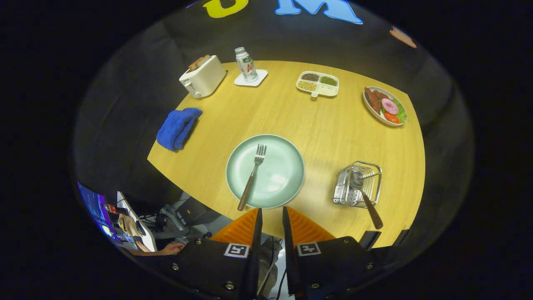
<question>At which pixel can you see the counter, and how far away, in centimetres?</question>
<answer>325,128, 37.8cm</answer>
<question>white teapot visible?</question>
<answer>No.</answer>
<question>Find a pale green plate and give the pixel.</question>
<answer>282,166</answer>
